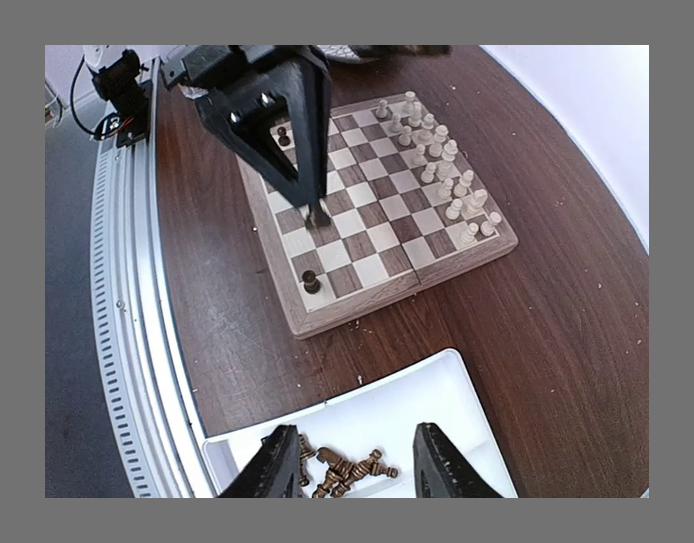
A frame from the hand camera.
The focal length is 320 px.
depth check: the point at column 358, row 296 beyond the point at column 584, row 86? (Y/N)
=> N
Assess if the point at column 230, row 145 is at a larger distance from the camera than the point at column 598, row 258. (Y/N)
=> N
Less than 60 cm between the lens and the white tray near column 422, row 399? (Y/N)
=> Y
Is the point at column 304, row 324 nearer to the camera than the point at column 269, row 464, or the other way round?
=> The point at column 269, row 464
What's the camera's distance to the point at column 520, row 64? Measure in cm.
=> About 52.4 cm
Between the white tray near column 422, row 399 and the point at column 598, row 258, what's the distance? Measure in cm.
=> About 33.6 cm
